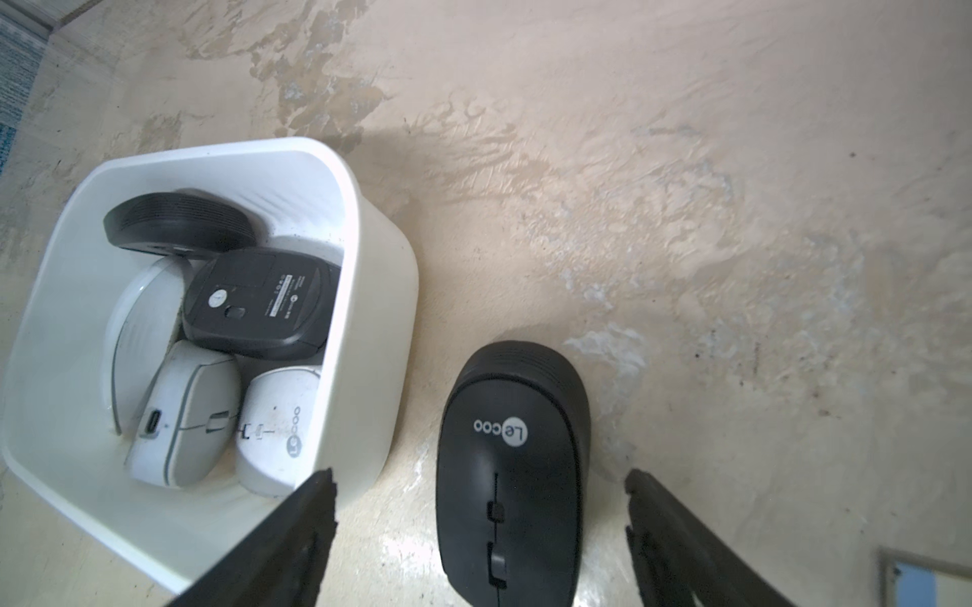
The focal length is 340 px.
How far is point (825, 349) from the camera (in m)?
0.121
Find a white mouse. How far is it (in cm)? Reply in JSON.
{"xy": [187, 424], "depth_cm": 15.0}
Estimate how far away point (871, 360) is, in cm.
11.6
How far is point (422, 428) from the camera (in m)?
0.171
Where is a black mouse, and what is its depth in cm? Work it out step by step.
Location: (514, 437)
Opposite edges: (437, 469), (585, 480)
Size in the image = √((585 - 437)² + (480 - 469)²) = 148 px
Actual size ≈ 5.6 cm
Distance = focal length · actual size / size in the image = 340 · 5.6 / 148 = 12.9 cm
